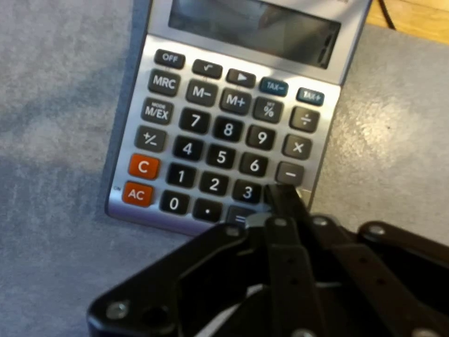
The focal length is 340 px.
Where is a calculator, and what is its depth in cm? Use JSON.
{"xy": [216, 122], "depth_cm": 17.1}
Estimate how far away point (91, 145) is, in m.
0.183
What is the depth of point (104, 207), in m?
0.184
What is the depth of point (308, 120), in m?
0.174
